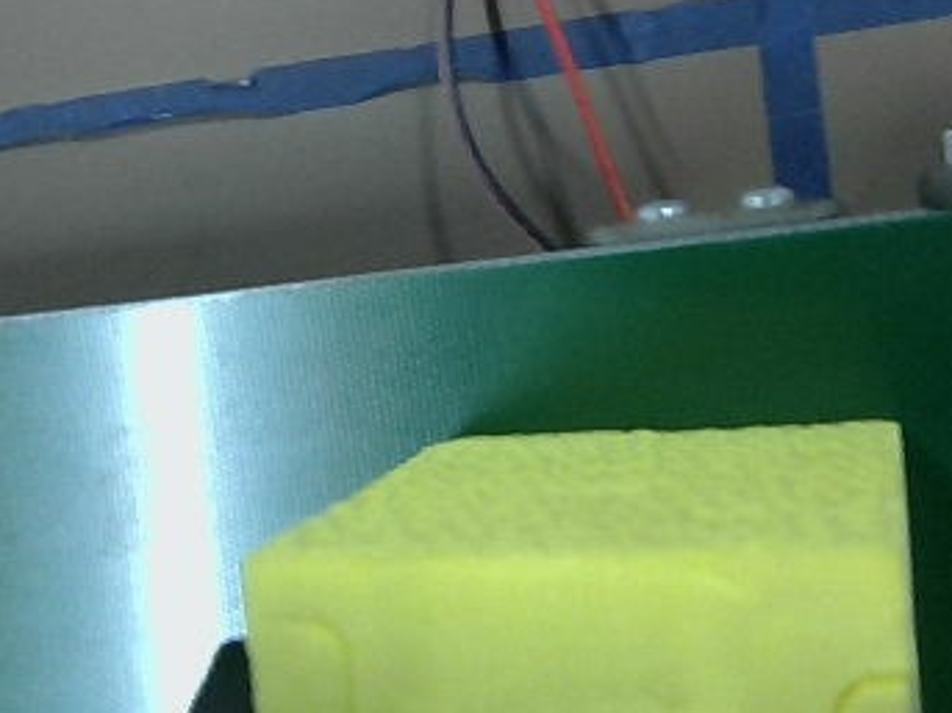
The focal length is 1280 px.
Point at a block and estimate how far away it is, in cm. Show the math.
Location: (598, 650)
Edges: (253, 668), (911, 647)
Size in the image = √((911 - 253)² + (668 - 647)²) = 658 px
Real size ≈ 6.2 cm
Distance from the camera = focal length · real size / size in the image = 1280 · 6.2 / 658 = 12.1 cm
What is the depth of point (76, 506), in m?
0.19
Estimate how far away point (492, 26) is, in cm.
24.8
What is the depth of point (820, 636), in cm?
11.3
